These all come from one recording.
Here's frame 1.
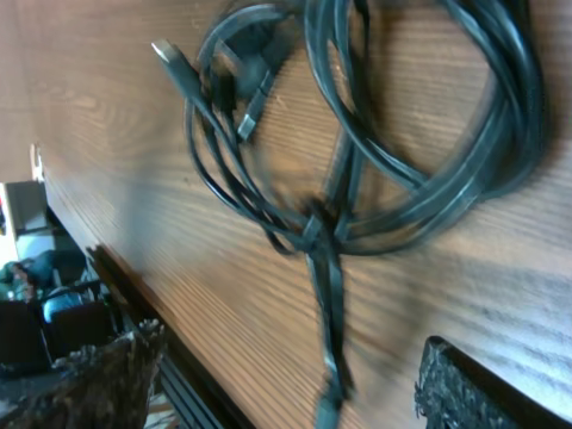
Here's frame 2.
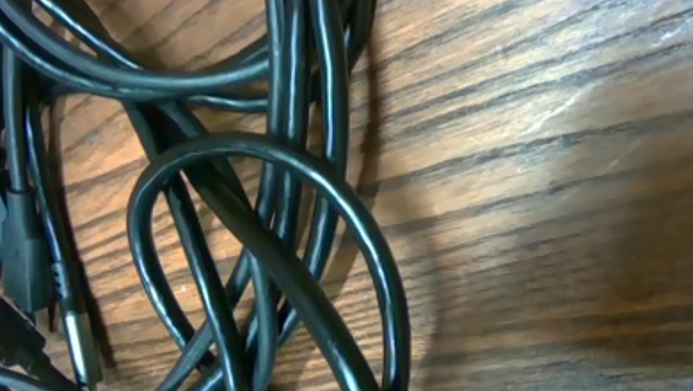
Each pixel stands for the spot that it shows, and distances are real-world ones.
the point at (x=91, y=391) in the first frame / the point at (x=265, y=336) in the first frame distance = 192 mm
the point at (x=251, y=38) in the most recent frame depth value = 131 mm
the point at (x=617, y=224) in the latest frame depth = 97 mm
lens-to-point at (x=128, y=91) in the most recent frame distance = 130 mm
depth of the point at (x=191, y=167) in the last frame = 117 mm
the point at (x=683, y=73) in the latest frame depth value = 89 mm
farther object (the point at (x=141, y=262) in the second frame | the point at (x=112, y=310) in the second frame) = the point at (x=112, y=310) in the second frame
